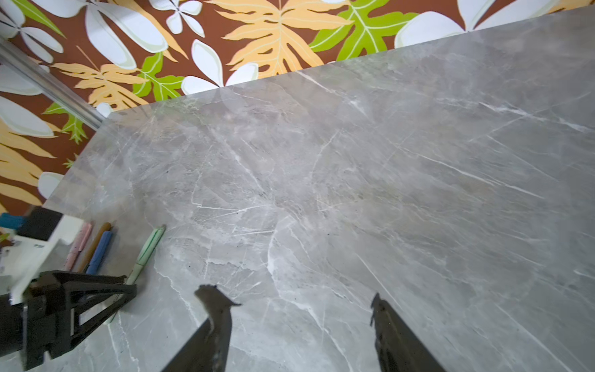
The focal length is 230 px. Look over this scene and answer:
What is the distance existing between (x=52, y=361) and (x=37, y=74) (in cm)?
65.0

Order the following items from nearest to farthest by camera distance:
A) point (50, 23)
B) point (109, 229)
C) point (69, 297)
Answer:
point (69, 297), point (109, 229), point (50, 23)

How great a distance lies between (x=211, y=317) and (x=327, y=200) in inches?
9.24

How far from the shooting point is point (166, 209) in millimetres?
401

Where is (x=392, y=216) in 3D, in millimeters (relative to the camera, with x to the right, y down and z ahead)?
(112, 33, 264)

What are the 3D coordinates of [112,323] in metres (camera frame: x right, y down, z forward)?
(-0.262, 0.182, 0.326)

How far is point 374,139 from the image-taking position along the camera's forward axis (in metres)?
0.33

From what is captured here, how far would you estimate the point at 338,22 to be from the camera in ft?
1.29

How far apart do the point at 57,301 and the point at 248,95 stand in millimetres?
415

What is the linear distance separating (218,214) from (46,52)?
620 mm

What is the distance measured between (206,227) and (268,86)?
29.8 cm

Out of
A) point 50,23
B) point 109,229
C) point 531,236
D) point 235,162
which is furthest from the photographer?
point 50,23

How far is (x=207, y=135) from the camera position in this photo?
46.9 centimetres

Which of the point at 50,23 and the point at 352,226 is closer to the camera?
the point at 352,226

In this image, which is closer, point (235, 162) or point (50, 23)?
point (235, 162)

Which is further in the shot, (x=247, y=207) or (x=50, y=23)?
(x=50, y=23)

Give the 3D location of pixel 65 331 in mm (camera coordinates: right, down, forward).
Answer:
(-249, 145, 247)

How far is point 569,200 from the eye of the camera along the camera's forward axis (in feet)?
0.71

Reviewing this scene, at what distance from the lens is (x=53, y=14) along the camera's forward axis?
470mm

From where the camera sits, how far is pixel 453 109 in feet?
1.00

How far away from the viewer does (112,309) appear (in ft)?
0.96

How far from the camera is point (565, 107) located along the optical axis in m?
0.26

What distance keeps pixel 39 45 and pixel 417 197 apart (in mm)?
857
